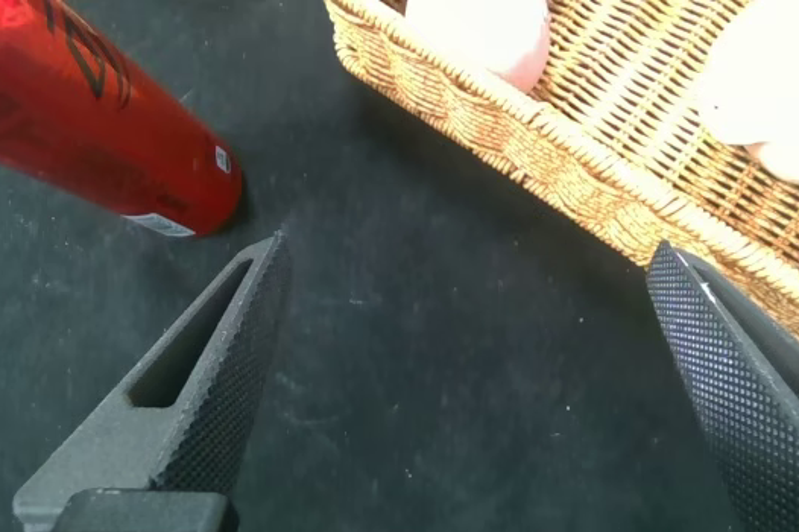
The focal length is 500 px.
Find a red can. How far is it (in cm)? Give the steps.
Position in the image: (94, 129)
Edge pixels: (59, 186), (118, 50)
Size in the image = sqrt((118 - 59)^2 + (186 - 50)^2) = 148 px
True size ≈ 5.0 cm
Depth = focal length * true size / size in the image = 500 * 5.0 / 148 = 16.9 cm
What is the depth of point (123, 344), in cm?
24.4
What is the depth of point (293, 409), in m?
0.230
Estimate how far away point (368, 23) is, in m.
0.198
